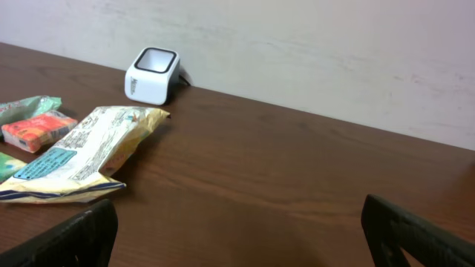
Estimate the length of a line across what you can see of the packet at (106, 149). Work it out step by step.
Real span ≈ 19.1 cm
Endpoints: (41, 202), (158, 109)
Span in the image = √((158 − 41)² + (202 − 109)²) = 149 px
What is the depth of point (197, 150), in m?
0.400
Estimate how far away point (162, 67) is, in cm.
50.7
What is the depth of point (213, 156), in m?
0.391
